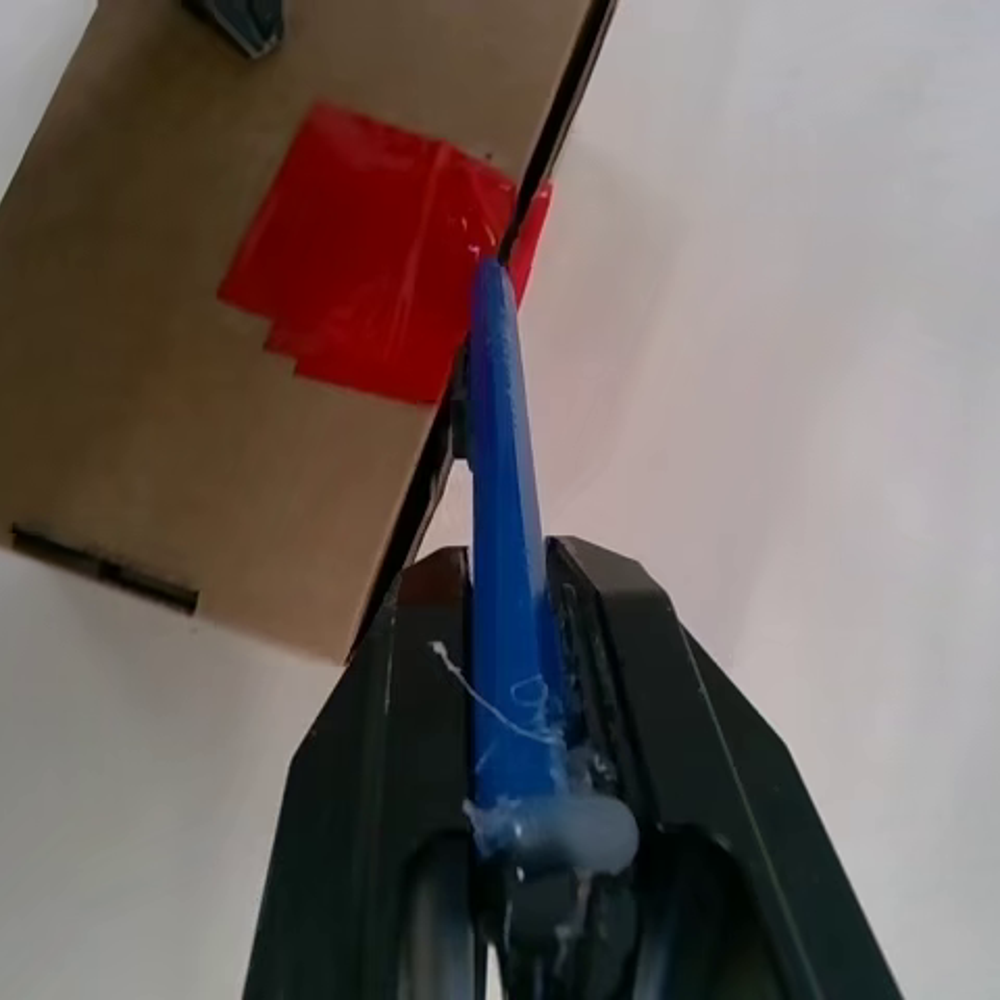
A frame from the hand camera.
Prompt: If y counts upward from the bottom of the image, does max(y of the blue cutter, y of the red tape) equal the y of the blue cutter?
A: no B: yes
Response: A: no

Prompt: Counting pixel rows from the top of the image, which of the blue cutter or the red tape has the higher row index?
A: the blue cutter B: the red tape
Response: A: the blue cutter

